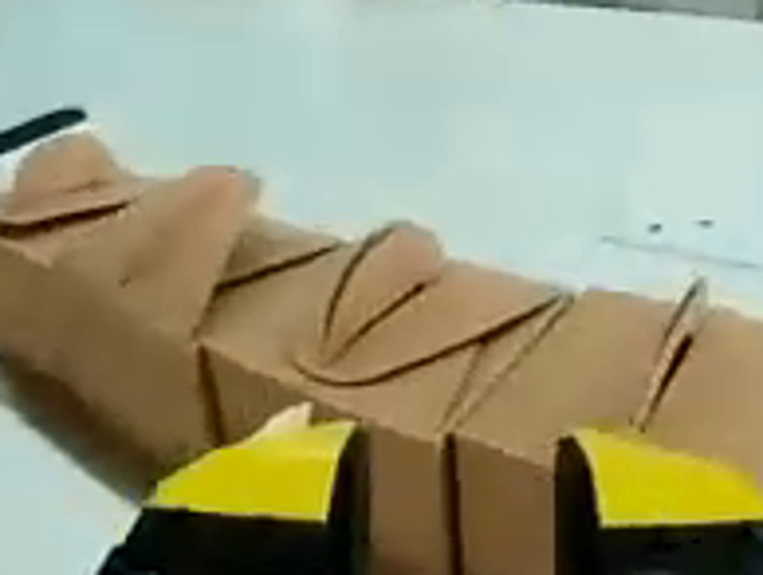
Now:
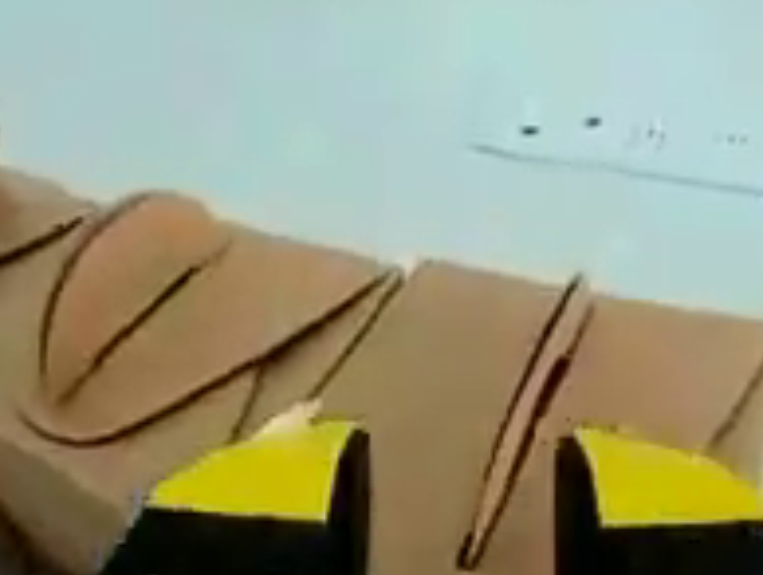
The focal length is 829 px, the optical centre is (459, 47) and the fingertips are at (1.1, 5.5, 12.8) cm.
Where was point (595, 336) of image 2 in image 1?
[709, 331]
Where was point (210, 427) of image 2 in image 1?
[440, 382]
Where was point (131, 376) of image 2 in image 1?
[386, 344]
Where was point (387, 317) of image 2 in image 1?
[563, 319]
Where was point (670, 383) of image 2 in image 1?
[747, 377]
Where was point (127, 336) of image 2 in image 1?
[381, 320]
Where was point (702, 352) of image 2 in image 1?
out of view
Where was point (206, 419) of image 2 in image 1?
[441, 372]
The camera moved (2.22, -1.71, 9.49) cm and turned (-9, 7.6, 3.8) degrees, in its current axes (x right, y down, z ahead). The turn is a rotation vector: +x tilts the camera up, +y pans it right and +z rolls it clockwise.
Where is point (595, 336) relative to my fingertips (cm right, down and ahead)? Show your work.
In image 1: (709, 331)
Lens distortion: large, but it mostly cancels out here
Without the rotation = (709, 331) rotated by (9, -7.6, -3.8) degrees = (599, 173)
Disparity in y = 173 - 336 = -163 px
Pixels from centre = 173 - 47 = 126 px
Depth = (focal length * move down - pixels from centre * move ahead) / disparity = (829 * (-1.71) - 126 * 9.49) / (-163) = (-1417.59 - 1195.74) / (-163) = -2613.33 / (-163) = 16.0 cm
Right of the camera ~ 2.8 cm
Down from the camera ~ 5.9 cm
Offset = (right, down, depth) - fingertips = (2.8, 5.9, 16.0) - (1.1, 5.5, 12.8) = (1.7, 0.4, 3.2) cm
Between the fingers? no
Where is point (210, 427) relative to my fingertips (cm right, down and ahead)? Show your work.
In image 1: (440, 382)
Lens distortion: too large to triangulate
Depth ~ 15.8 cm
Right of the camera ~ -5.3 cm
Down from the camera ~ 8.1 cm
Offset = (right, down, depth) - fingertips = (-5.3, 8.1, 15.8) - (1.1, 5.5, 12.8) = (-6.4, 2.6, 3.0) cm
Between the fingers? no
